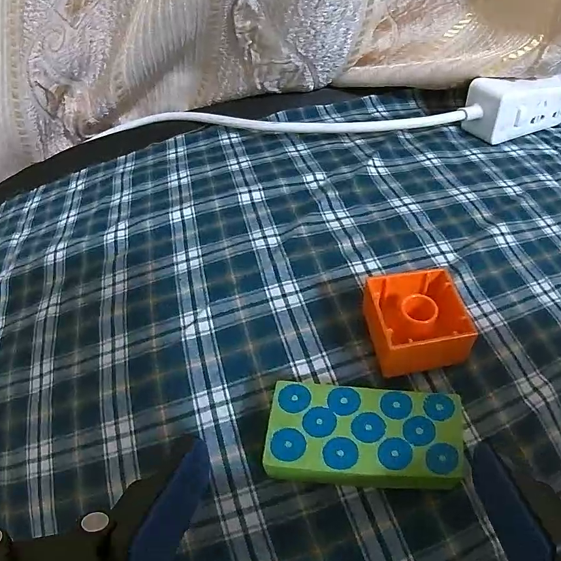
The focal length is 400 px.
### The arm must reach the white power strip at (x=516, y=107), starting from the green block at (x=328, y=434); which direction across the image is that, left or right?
right

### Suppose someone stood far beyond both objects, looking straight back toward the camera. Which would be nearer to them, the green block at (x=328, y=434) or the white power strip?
the white power strip

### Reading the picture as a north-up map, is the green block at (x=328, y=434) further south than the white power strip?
yes

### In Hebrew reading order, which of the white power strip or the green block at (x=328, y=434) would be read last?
the green block

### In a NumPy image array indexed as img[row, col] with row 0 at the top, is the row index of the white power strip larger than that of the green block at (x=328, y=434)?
no

